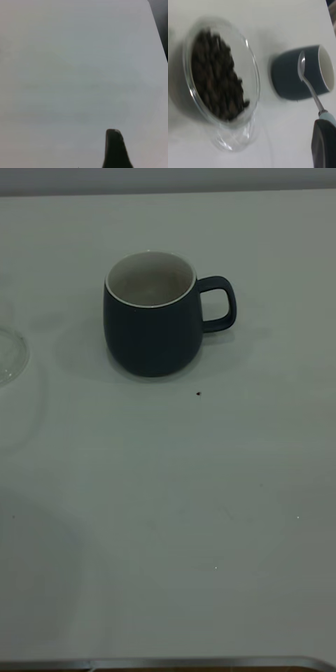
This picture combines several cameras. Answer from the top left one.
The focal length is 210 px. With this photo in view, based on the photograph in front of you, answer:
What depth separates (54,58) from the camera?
0.590 metres

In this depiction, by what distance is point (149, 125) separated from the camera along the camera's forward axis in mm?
505

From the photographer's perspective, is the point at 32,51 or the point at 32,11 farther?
the point at 32,11

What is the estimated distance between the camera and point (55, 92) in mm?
536

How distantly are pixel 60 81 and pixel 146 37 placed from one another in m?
0.295

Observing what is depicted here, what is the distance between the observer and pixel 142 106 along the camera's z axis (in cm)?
53.0

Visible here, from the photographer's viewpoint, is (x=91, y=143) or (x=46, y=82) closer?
(x=91, y=143)

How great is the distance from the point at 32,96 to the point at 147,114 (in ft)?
0.929

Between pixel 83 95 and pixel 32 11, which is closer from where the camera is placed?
pixel 83 95

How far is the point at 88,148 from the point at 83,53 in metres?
0.269

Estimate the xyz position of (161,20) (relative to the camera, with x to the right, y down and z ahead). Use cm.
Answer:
(34.3, -28.3, 98.3)

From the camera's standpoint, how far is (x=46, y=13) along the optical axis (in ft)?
2.231

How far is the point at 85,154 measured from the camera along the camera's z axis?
461 mm

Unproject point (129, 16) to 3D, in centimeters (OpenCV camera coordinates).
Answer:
(14.2, -21.3, 69.1)

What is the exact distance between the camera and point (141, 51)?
24.41 inches

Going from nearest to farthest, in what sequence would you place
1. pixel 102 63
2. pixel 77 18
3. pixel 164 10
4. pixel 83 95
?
pixel 83 95, pixel 102 63, pixel 77 18, pixel 164 10

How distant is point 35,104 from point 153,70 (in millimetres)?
324

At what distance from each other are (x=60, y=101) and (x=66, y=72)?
3.38 inches

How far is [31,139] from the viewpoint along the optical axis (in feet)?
1.541

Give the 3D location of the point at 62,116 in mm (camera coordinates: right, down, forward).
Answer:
(-50, 78, 502)

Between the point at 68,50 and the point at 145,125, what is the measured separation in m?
0.287

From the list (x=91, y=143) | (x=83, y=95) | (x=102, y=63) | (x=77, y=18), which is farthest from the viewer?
(x=77, y=18)

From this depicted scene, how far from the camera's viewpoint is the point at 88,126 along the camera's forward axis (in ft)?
1.618
